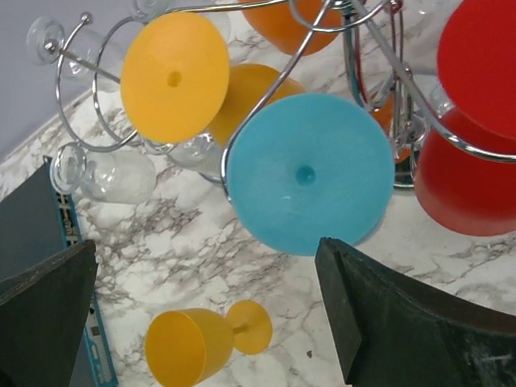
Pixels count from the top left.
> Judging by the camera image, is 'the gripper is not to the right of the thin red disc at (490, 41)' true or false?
true
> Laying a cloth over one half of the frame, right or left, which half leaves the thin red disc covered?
right
